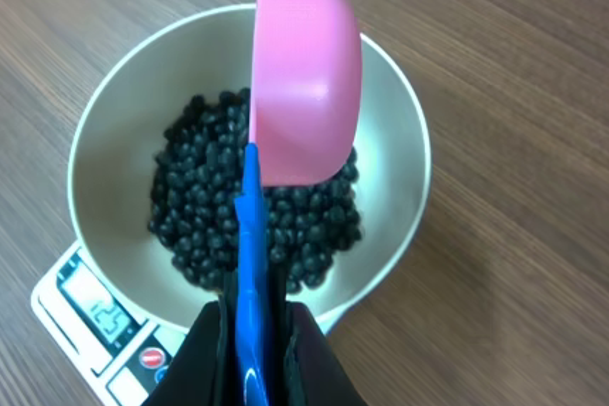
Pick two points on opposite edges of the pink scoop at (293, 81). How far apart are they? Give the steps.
Real size ≈ 3.4 cm
Edge pixels: (253, 80), (360, 84)
Size in the image = √((360 - 253)² + (84 - 80)²) = 107 px
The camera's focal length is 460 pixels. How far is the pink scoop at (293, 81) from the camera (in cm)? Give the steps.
Depth = focal length × real size / size in the image = 460 × 3.4 / 107 = 14.6 cm
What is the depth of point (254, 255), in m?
0.09
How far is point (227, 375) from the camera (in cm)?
7.4
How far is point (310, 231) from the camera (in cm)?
24.3
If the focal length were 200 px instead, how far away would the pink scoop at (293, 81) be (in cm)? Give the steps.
Depth = focal length × real size / size in the image = 200 × 3.4 / 107 = 6.4 cm
